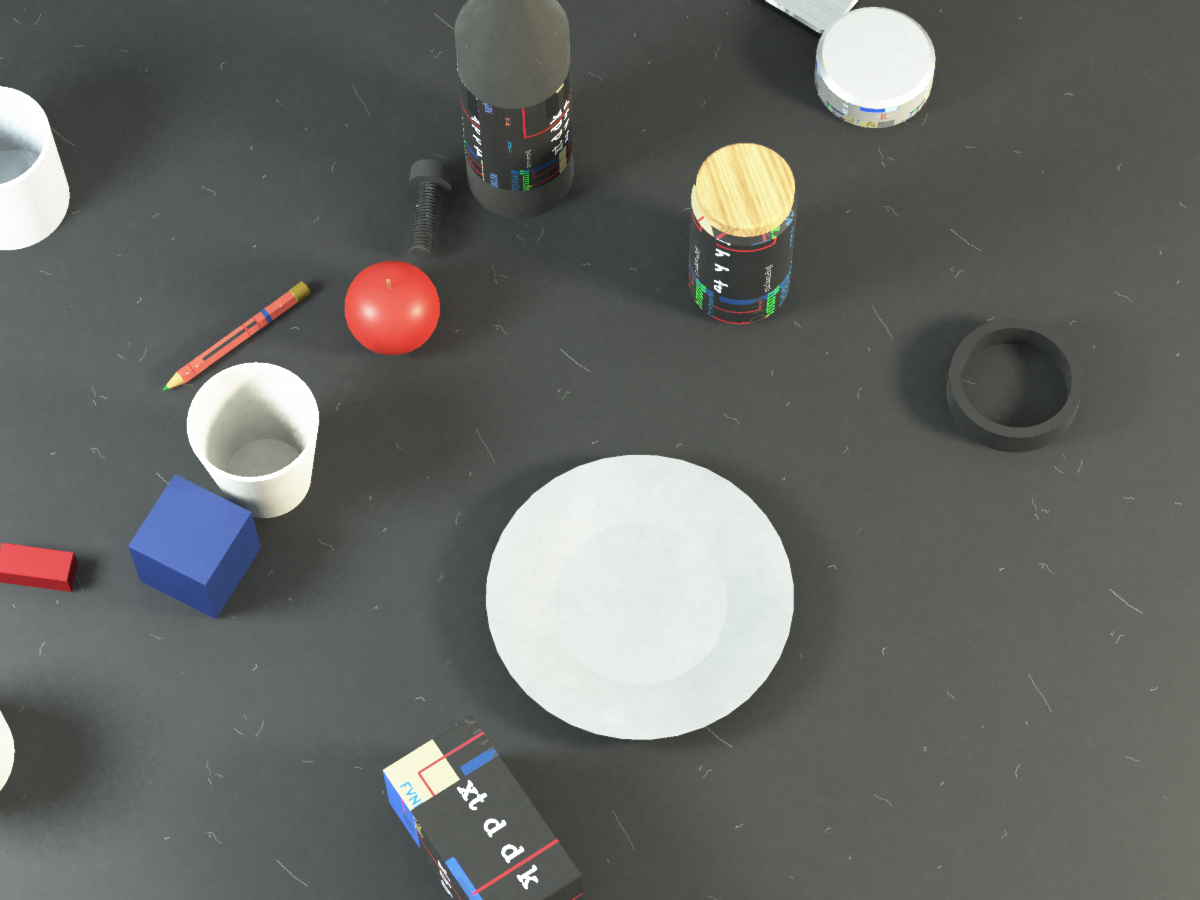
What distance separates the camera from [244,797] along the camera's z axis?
6.848 ft

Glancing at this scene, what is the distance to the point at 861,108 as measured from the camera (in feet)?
7.451

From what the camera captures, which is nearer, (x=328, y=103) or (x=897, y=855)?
(x=897, y=855)

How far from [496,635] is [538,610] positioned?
0.121ft

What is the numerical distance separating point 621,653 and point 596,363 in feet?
0.714

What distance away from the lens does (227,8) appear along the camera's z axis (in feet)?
7.691

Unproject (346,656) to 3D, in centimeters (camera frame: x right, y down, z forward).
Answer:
(-16.9, 13.7, 212.8)

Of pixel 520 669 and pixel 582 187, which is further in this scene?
pixel 582 187

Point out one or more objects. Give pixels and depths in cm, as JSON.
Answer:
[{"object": "block", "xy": [37, 567], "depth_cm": 213.6}, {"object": "cup", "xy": [256, 436], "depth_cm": 218.8}]

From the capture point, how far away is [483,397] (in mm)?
2209

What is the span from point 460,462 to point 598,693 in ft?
0.645

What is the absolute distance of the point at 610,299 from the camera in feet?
7.350

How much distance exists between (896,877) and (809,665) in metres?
0.155

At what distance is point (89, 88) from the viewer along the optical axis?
231.6 cm

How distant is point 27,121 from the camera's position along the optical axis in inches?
88.47

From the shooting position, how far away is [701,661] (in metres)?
2.121

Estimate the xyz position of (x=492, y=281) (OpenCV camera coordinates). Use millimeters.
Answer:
(-75, -118, 2247)
